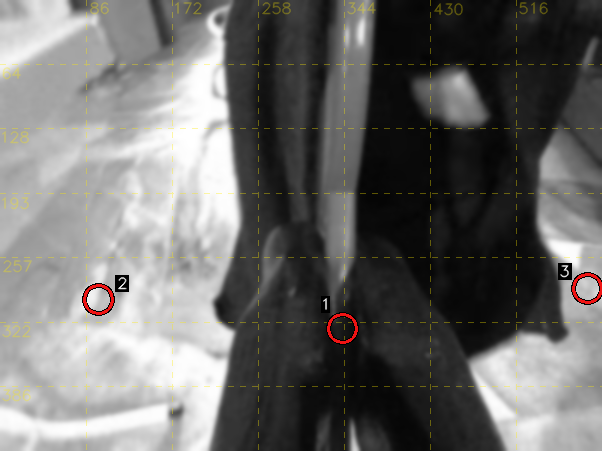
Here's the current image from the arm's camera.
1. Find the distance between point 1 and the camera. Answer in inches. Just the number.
2.8
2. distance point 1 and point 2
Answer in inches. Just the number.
43.5
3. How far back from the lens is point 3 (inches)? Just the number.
38.9
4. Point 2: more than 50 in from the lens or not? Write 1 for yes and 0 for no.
0
